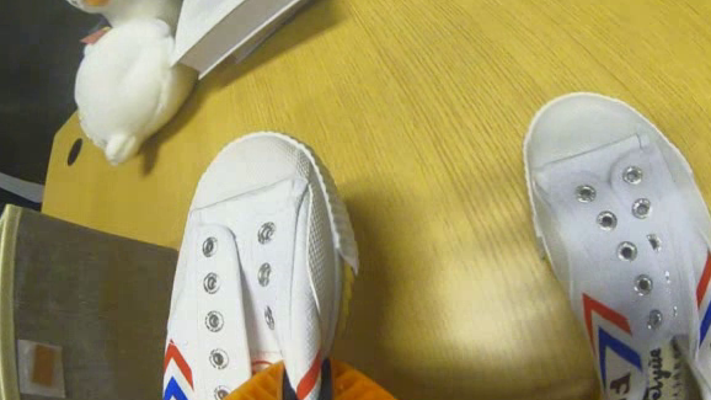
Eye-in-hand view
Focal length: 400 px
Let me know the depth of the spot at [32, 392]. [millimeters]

151 mm

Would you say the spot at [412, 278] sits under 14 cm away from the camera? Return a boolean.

False

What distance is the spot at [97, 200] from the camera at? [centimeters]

50.7 cm

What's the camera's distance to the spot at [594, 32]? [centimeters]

22.2 cm

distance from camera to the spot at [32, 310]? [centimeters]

18.1 cm

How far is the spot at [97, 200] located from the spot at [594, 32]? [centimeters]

63.0 cm

